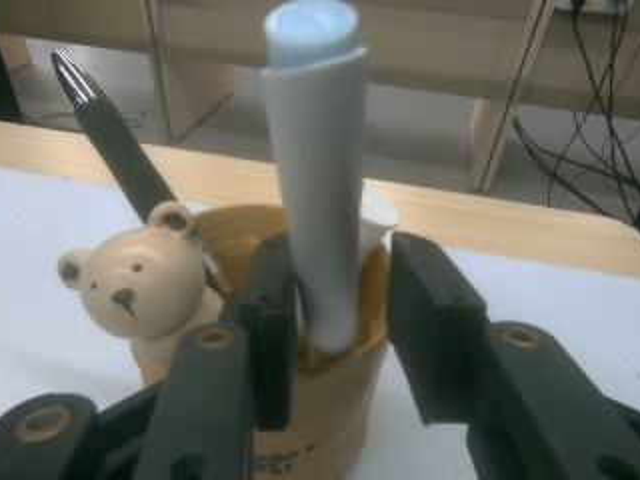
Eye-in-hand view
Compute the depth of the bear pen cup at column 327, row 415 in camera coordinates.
119 millimeters
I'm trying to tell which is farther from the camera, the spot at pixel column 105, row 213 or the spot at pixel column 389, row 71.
the spot at pixel column 389, row 71
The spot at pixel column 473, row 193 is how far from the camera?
1562 millimeters
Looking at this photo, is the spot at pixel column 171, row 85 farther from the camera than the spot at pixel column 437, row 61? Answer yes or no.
yes
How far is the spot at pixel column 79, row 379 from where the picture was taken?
181 millimeters
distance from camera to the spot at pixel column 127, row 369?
186 millimeters
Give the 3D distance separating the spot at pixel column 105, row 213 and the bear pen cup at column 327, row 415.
214 millimeters
